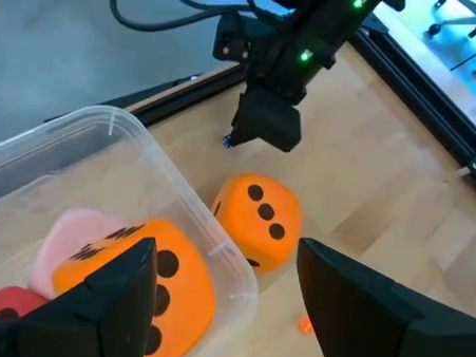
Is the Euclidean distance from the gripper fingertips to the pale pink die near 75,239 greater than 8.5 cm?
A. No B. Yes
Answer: B
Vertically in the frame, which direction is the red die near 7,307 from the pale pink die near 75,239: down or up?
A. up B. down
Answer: B
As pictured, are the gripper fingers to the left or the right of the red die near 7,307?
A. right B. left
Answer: A
